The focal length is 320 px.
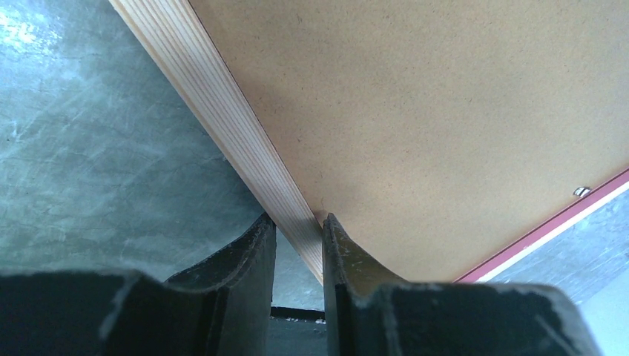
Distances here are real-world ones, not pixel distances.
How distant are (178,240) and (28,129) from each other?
6.8cm

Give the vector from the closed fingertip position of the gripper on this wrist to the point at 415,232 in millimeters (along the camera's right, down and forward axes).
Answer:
(69, 15, 48)

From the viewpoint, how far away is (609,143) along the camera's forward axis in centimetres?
22.7

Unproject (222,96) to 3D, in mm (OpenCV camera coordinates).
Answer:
(-30, -27, 104)

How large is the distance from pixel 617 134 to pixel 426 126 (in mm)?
180

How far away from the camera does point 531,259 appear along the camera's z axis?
0.343m

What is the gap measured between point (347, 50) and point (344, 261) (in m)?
0.073

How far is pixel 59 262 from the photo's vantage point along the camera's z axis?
4.97 inches

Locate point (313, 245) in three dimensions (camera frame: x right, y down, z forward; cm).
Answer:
(0.0, 3.3, 16.3)

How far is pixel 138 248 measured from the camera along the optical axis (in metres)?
0.137

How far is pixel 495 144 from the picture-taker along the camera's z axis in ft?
0.572

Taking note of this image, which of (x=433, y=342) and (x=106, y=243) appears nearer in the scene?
(x=433, y=342)

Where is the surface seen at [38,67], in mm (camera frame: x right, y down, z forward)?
(-77, -32, 89)

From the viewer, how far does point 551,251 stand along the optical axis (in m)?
0.355

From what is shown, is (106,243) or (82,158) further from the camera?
(106,243)

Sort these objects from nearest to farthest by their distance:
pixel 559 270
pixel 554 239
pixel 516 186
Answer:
pixel 516 186 → pixel 554 239 → pixel 559 270

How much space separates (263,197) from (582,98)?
0.189 m

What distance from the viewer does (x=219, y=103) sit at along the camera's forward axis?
105 millimetres

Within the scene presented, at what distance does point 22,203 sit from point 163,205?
0.044 metres

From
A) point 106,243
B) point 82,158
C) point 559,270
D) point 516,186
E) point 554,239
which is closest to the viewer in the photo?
point 82,158

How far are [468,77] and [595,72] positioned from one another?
3.61 inches

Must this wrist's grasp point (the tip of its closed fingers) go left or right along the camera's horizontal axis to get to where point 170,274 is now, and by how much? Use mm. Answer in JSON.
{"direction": "left", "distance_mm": 63}

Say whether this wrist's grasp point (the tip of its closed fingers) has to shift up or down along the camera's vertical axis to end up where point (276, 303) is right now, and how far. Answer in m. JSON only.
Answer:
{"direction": "down", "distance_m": 0.061}

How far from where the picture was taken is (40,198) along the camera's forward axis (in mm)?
109

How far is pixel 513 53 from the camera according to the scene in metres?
0.140

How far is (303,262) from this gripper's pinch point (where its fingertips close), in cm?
5.0

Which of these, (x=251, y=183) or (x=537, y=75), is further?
(x=537, y=75)
